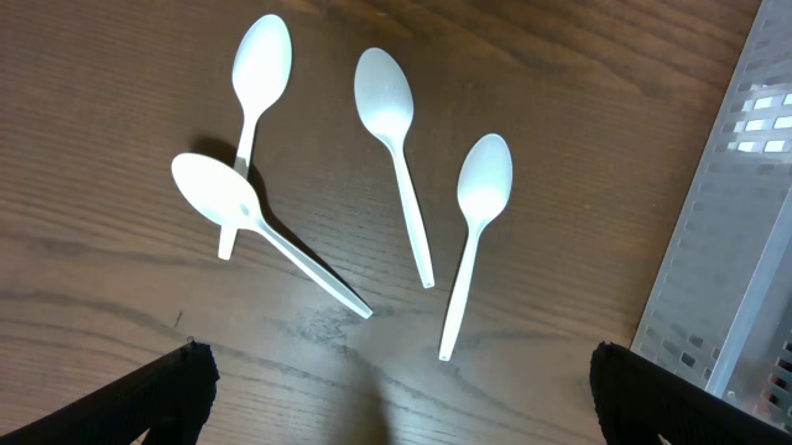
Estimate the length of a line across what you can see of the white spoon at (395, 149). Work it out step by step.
Real span ≈ 16.8 cm
Opposite edges: (370, 48), (430, 285)
Span in the image = √((430 − 370)² + (285 − 48)²) = 244 px
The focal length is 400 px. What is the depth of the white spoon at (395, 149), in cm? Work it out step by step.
Distance from the camera = focal length × real span / span in the image = 400 × 16.8 / 244 = 27.5 cm
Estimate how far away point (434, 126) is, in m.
0.274
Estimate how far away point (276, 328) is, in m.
0.297
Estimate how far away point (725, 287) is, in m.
0.230
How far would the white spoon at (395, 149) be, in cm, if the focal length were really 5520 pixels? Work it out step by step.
Distance from the camera = focal length × real span / span in the image = 5520 × 16.8 / 244 = 380.1 cm
